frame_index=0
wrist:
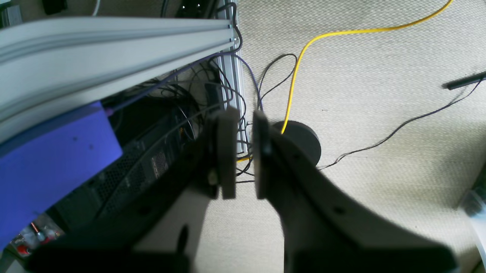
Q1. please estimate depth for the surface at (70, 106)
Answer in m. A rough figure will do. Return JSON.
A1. {"estimate_m": 0.14}

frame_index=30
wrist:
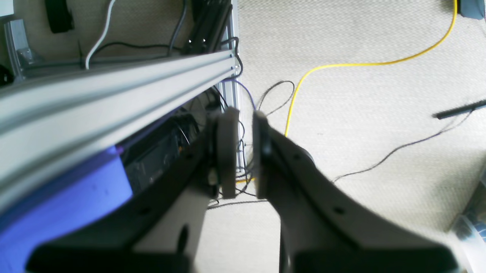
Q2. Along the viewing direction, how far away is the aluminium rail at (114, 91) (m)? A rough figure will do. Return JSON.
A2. {"estimate_m": 0.18}

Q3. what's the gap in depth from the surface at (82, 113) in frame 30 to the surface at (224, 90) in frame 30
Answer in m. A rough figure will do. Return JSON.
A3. {"estimate_m": 0.47}

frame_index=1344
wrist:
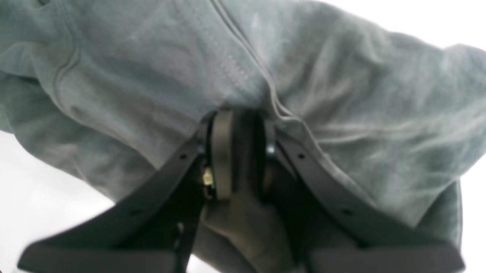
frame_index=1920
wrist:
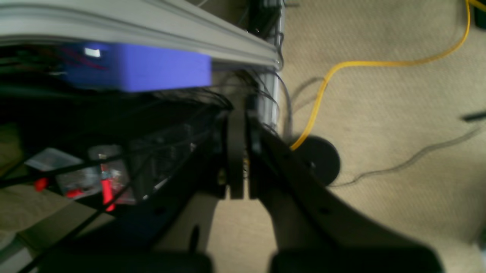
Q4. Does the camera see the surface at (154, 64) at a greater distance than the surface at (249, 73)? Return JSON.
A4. {"estimate": false}

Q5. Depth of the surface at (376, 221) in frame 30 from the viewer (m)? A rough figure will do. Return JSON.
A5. {"estimate_m": 0.05}

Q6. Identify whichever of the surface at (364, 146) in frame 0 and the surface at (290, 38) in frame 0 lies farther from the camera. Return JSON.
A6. {"estimate": "surface at (364, 146) in frame 0"}

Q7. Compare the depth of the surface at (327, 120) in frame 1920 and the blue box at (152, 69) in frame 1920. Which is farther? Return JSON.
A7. {"estimate": "surface at (327, 120) in frame 1920"}

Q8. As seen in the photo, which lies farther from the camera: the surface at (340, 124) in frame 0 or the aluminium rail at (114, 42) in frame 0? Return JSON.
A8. {"estimate": "surface at (340, 124) in frame 0"}

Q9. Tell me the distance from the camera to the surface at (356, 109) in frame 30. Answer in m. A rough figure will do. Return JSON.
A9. {"estimate_m": 0.60}

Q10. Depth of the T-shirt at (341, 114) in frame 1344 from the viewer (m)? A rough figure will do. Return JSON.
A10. {"estimate_m": 0.11}

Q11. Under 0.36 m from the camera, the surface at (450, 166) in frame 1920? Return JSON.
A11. {"estimate": false}

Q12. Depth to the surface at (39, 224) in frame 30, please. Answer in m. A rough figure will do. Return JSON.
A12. {"estimate_m": 0.11}

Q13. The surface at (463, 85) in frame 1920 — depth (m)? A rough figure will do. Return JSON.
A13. {"estimate_m": 0.57}

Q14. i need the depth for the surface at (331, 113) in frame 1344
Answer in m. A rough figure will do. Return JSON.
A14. {"estimate_m": 0.11}

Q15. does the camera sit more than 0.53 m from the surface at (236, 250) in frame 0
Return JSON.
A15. {"estimate": true}

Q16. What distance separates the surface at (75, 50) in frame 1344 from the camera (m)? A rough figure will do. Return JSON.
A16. {"estimate_m": 0.12}

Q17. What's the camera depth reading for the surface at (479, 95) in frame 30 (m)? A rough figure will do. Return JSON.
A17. {"estimate_m": 0.54}

